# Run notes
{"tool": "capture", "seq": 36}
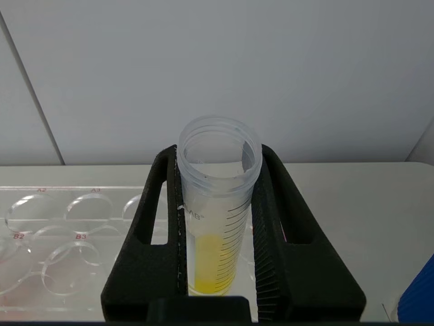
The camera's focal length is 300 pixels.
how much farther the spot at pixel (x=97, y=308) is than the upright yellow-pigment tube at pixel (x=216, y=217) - 2.9 in
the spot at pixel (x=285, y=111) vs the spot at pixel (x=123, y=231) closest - the spot at pixel (x=123, y=231)
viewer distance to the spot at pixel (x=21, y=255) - 8.3 in
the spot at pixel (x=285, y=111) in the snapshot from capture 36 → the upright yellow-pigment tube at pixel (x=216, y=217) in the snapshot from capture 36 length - 8.1 in
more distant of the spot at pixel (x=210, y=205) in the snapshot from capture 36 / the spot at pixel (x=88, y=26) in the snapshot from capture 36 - the spot at pixel (x=88, y=26) in the snapshot from capture 36
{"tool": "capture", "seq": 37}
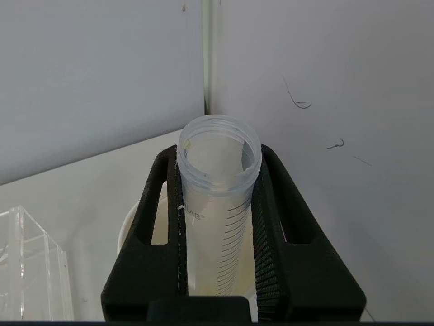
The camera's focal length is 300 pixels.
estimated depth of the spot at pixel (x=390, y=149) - 6.0 in
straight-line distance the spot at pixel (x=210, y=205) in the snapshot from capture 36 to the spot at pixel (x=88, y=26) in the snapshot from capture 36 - 7.7 in
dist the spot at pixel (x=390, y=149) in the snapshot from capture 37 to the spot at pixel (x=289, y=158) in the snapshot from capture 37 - 3.8 in
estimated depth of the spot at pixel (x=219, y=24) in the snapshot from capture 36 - 9.4 in
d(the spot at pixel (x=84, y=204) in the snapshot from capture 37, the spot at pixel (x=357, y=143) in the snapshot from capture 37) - 9.1 in
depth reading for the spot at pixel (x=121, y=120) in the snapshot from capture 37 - 12.2 in
